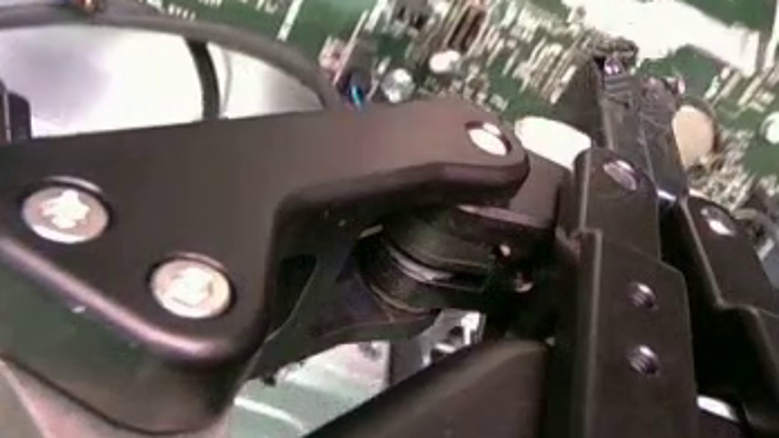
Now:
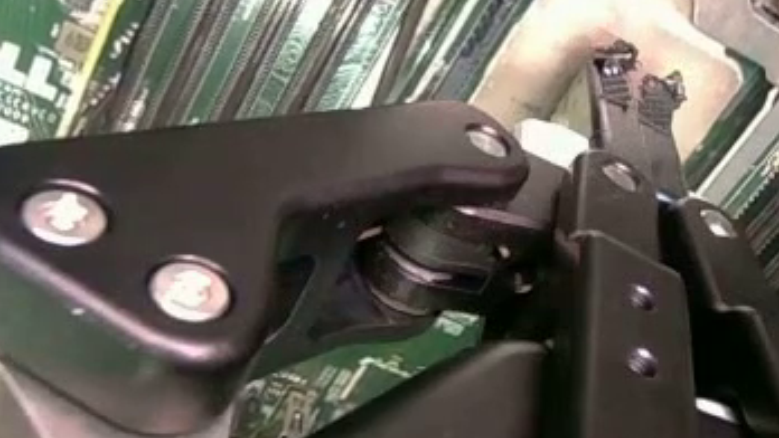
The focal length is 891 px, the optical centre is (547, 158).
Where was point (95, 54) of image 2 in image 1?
out of view
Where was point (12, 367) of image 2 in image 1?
on the gripper
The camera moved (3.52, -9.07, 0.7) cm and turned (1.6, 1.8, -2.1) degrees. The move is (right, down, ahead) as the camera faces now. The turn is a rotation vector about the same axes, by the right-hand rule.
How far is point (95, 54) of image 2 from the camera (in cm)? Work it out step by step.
In image 1: out of view, so can't triangulate
Estimated depth ≈ 15.8 cm
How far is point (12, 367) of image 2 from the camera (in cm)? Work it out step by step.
In image 1: it moves with the camera, so can't triangulate
Estimated depth ≈ 6.7 cm
